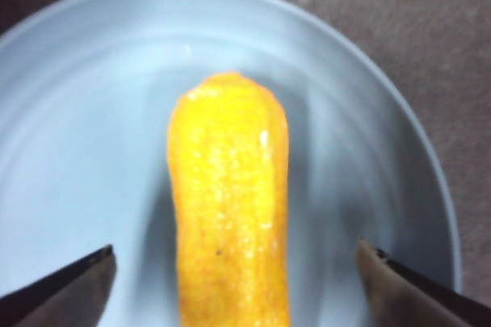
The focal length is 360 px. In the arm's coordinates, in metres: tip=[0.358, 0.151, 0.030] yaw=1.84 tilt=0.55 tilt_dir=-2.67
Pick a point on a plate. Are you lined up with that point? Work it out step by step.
Plate: pixel (72, 137)
Going straight down, the gripper lands at: (238, 254)
Offset right in the image ≈ -0.072 m
Offset up in the image ≈ 0.047 m
Image right, in the arm's axes = (cos(yaw), sin(yaw)) = (cos(1.84), sin(1.84)) = (-0.266, 0.964)
Image up, in the arm's axes = (-sin(yaw), cos(yaw)) = (-0.964, -0.266)
Move = offset right × image right + offset up × image up = -0.072 × (-0.266, 0.964) + 0.047 × (-0.964, -0.266) = (-0.026, -0.082) m
Goal = tip + move = (0.358, 0.151) + (-0.026, -0.082) = (0.332, 0.069) m
Distance to move = √((-0.026)² + (-0.082)²) = 0.086 m
Lined up (within 0.02 m)? 0.086 ≥ 0.02, so no
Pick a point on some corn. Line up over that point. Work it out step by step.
Corn: pixel (228, 211)
Going straight down, the gripper lands at: (238, 254)
Offset right in the image ≈ -0.001 m
Offset up in the image ≈ 0.013 m
Image right, in the arm's axes = (cos(yaw), sin(yaw)) = (cos(1.84), sin(1.84)) = (-0.266, 0.964)
Image up, in the arm's axes = (-sin(yaw), cos(yaw)) = (-0.964, -0.266)
Move = offset right × image right + offset up × image up = -0.001 × (-0.266, 0.964) + 0.013 × (-0.964, -0.266) = (-0.012, -0.004) m
Goal = tip + move = (0.358, 0.151) + (-0.012, -0.004) = (0.346, 0.147) m
Distance to move = √((-0.012)² + (-0.004)²) = 0.013 m
Lined up already (within 0.02 m)? 0.013 < 0.02, so yes
